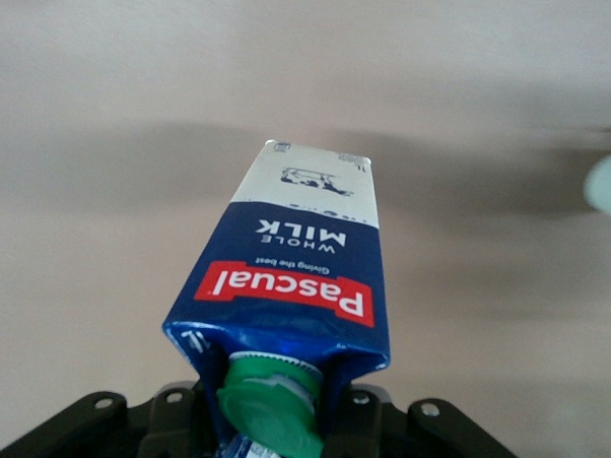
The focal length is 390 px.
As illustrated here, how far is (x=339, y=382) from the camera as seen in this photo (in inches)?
4.51

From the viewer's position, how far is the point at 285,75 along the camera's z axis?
0.410 meters

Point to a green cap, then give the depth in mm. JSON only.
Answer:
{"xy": [268, 405], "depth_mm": 108}

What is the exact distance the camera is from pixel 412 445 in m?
0.104

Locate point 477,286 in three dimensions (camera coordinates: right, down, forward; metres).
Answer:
(0.231, 0.078, 0.525)

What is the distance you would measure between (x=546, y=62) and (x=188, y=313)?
458 mm

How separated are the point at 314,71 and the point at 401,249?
9.36 inches

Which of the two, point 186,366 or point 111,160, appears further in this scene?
point 186,366

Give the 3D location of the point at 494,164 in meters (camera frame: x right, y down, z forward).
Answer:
(0.220, -0.075, 0.454)

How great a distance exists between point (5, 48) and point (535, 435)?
904 mm

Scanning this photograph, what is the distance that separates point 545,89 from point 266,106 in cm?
30.1

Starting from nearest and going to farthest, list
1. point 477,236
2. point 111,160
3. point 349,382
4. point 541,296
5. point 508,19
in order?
point 349,382 < point 508,19 < point 111,160 < point 477,236 < point 541,296

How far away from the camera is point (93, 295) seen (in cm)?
52.0

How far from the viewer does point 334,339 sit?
0.109m

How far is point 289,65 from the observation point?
405 mm

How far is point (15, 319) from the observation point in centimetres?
53.5

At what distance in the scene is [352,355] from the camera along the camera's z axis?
111 millimetres

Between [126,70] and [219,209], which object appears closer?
[126,70]
